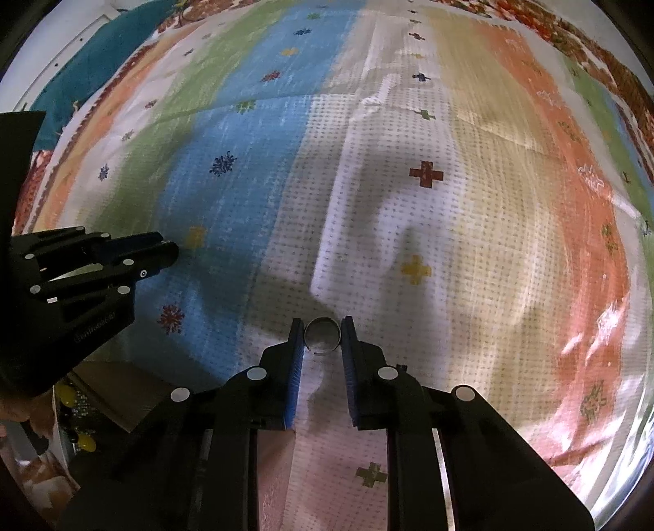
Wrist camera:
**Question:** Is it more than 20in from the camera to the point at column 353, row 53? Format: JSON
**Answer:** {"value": false}

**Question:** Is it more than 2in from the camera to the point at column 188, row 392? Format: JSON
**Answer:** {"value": true}

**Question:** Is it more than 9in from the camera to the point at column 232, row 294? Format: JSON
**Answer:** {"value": false}

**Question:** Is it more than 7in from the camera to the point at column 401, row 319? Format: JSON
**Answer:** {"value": false}

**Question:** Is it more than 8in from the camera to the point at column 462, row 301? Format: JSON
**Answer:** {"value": false}

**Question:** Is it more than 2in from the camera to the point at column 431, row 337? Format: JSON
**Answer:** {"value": true}

